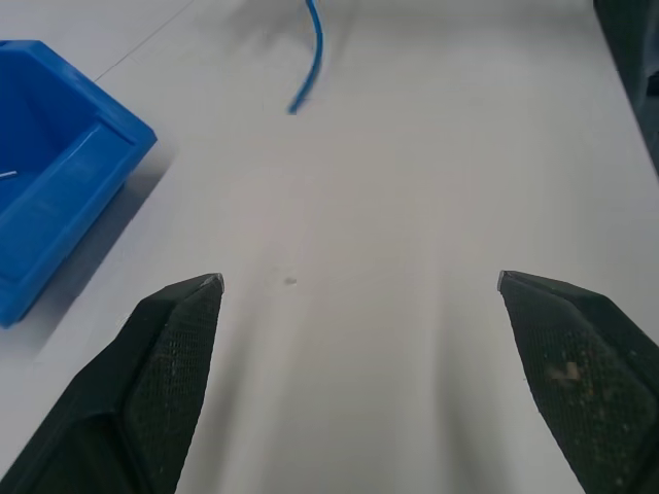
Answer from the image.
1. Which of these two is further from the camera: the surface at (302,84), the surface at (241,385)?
Of the surface at (302,84) and the surface at (241,385), the one farther from the camera is the surface at (302,84).
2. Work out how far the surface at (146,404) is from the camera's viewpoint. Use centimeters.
The surface at (146,404) is at a depth of 6.2 centimetres.
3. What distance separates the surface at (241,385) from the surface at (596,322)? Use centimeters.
In the real scene, the surface at (241,385) and the surface at (596,322) are separated by 13.4 centimetres, point to point.
